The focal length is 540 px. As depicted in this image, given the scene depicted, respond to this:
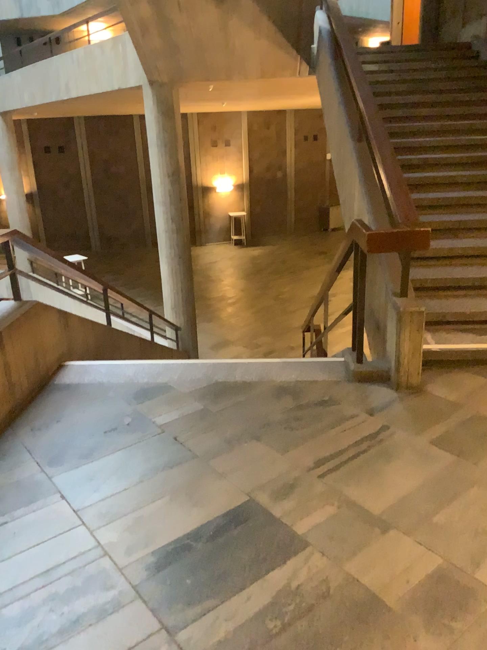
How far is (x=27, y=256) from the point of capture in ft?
11.6

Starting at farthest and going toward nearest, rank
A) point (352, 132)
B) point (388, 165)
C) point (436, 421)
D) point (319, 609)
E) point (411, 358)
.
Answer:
1. point (352, 132)
2. point (388, 165)
3. point (411, 358)
4. point (436, 421)
5. point (319, 609)

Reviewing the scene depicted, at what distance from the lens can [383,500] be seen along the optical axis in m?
2.21

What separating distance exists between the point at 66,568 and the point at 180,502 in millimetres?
506

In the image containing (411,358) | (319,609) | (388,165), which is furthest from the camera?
(388,165)

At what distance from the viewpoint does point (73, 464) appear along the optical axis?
2.52 m

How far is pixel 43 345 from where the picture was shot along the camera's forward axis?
11.1 ft

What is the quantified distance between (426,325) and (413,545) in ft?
6.58

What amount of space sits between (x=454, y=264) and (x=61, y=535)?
10.6 ft

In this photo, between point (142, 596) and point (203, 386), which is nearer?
point (142, 596)

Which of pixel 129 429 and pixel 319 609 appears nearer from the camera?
pixel 319 609

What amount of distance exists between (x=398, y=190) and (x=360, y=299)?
702 mm

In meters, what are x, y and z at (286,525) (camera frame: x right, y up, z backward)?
(0.17, -0.81, -2.10)

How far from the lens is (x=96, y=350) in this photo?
13.5 feet

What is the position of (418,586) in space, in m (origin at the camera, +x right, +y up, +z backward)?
(0.59, -0.89, -1.79)

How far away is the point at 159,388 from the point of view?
3277mm

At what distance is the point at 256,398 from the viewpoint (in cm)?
312

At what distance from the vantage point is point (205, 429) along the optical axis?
2803mm

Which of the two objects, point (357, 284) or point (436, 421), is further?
point (357, 284)

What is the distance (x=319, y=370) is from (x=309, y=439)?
793 millimetres

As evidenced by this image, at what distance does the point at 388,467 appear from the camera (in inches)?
95.6

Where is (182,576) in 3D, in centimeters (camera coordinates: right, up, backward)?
(-21, -89, -187)

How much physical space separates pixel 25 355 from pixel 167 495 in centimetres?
138
